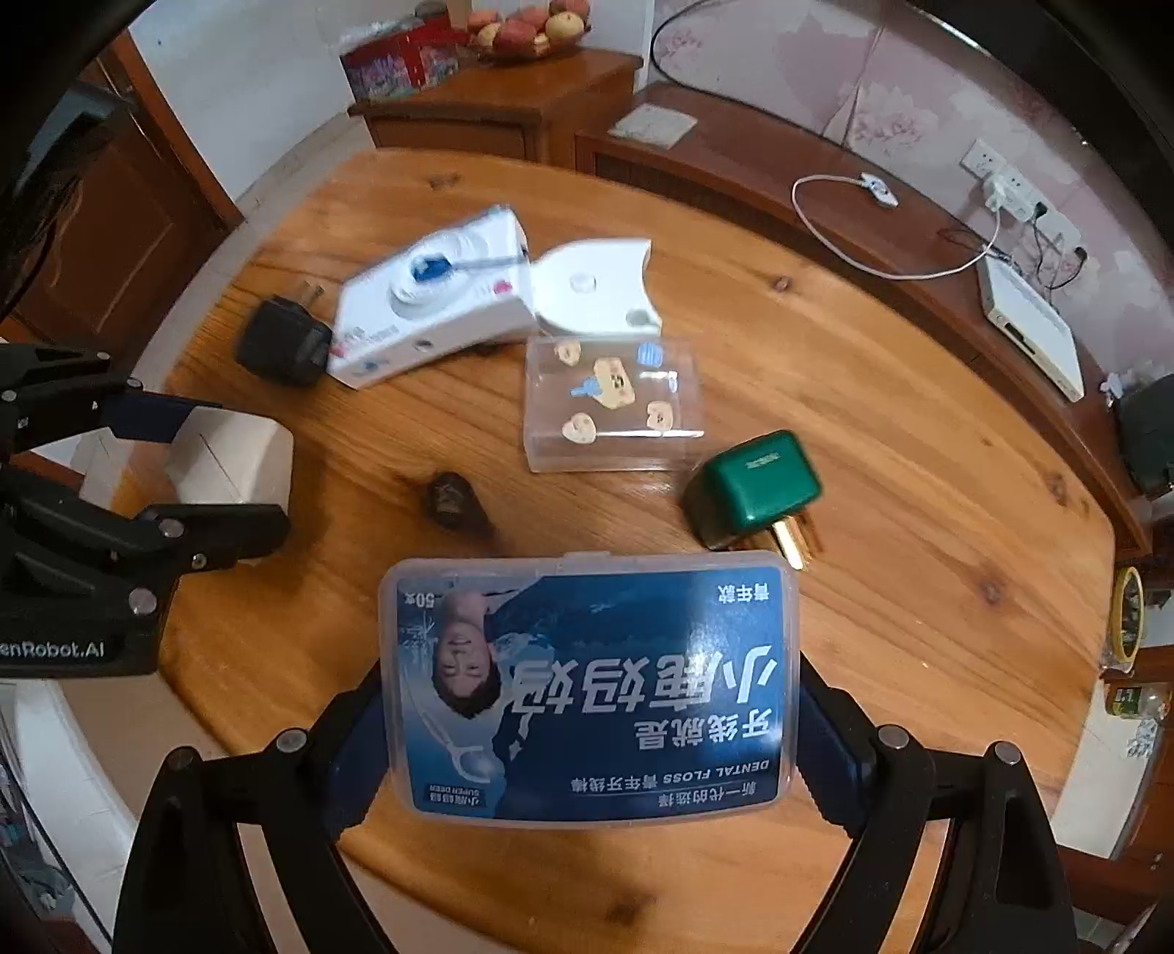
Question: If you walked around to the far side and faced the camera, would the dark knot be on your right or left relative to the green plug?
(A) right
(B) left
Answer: A

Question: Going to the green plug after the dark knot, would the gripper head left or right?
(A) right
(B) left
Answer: A

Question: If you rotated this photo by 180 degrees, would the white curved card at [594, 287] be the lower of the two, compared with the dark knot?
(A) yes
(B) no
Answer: A

